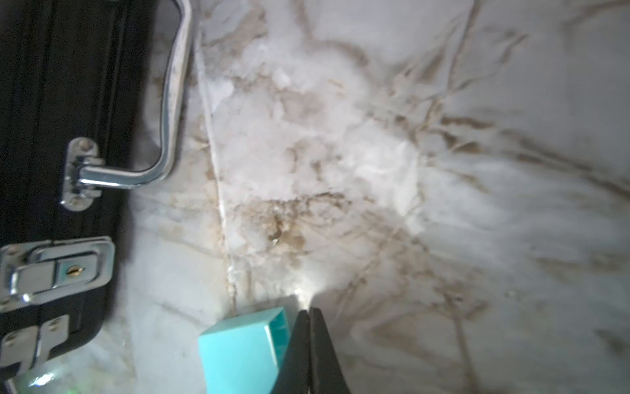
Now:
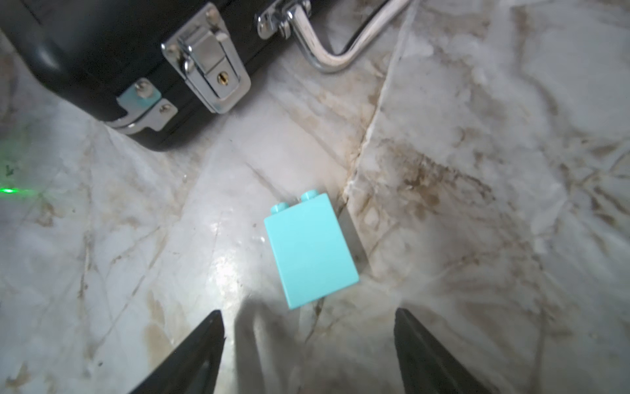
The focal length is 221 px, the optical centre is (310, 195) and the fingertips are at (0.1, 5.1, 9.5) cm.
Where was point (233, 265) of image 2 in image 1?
out of view
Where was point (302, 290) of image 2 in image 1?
out of view
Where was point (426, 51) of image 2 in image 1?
[227, 89]
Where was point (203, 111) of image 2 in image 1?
[94, 290]
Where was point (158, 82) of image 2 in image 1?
[24, 323]
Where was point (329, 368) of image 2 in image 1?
out of view
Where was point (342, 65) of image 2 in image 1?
[167, 165]
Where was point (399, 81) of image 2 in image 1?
[221, 139]
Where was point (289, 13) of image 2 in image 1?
[84, 177]
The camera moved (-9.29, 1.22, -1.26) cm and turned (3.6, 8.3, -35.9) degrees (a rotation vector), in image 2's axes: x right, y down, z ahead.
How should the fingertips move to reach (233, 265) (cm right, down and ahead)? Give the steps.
In image 1: out of view, so can't triangulate
Depth by eye ≈ 11.3 cm
Right of the camera ≈ -3.9 cm
Down from the camera ≈ 3.3 cm
Offset = (right, down, depth) - fingertips = (-3.9, 3.3, 11.3) - (0.1, 5.1, 9.5) = (-4.0, -1.8, 1.8) cm
Is that point where the fingertips would close? no
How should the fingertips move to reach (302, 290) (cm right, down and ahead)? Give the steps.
In image 1: out of view, so can't triangulate
Depth by eye ≈ 9.4 cm
Right of the camera ≈ -0.3 cm
Down from the camera ≈ 3.8 cm
Offset = (right, down, depth) - fingertips = (-0.3, 3.8, 9.4) - (0.1, 5.1, 9.5) = (-0.4, -1.3, -0.1) cm
Is that point where the fingertips would close? maybe
